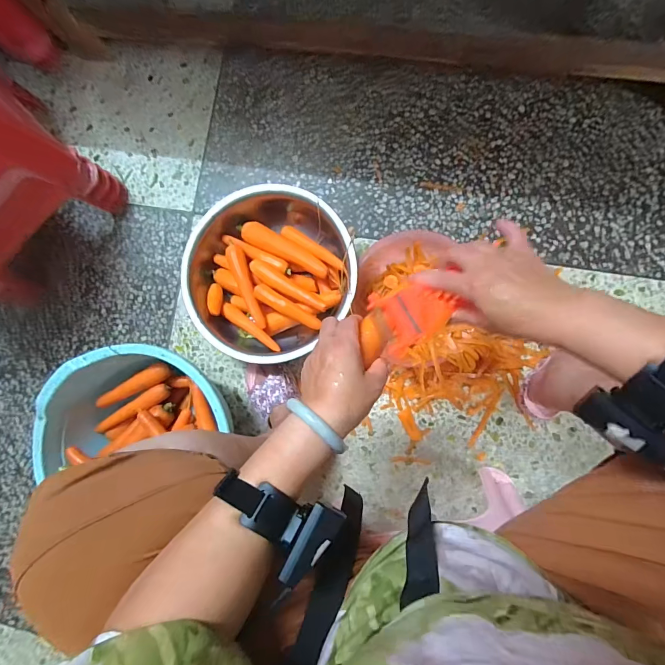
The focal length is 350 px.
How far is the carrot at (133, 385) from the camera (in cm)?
72.0
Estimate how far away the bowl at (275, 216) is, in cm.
73.5
